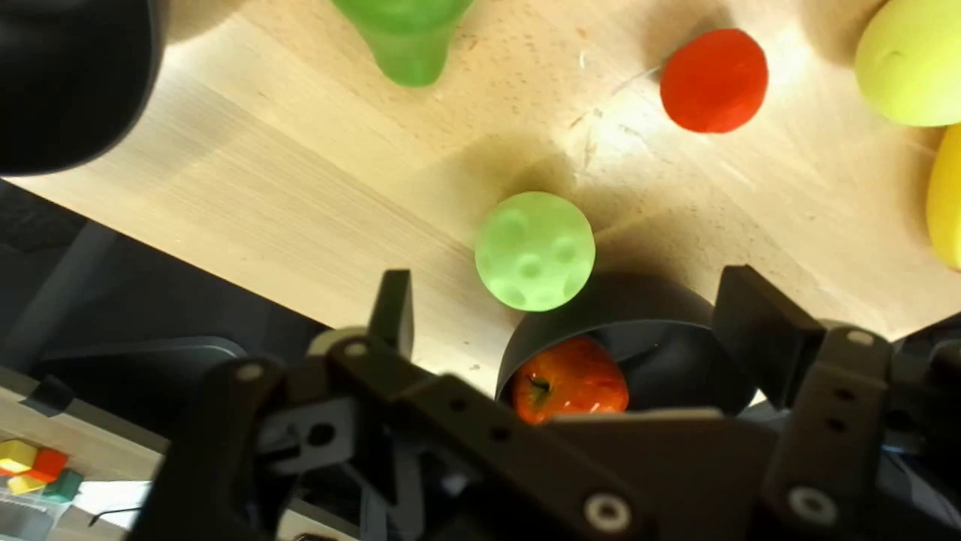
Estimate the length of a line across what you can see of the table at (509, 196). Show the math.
Real size ≈ 50.8 cm
Endpoints: (43, 196), (922, 196)
Size in the image = 922 - 43 = 879 px
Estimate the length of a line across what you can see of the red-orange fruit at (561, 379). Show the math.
Real size ≈ 7.4 cm
Endpoints: (512, 386), (621, 372)
Size in the image = √((621 - 512)² + (386 - 372)²) = 110 px
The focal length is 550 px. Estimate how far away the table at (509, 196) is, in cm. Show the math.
Distance = focal length · real size / size in the image = 550 · 50.8 / 879 = 31.8 cm
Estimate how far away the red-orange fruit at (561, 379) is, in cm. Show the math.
Distance = focal length · real size / size in the image = 550 · 7.4 / 110 = 37.0 cm
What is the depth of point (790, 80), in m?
0.27
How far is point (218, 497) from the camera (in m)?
0.07
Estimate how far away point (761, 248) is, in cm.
35.4
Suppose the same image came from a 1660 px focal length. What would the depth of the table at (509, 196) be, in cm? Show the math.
Distance = focal length · real size / size in the image = 1660 · 50.8 / 879 = 95.9 cm
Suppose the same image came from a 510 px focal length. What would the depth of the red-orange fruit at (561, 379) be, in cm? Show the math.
Distance = focal length · real size / size in the image = 510 · 7.4 / 110 = 34.3 cm
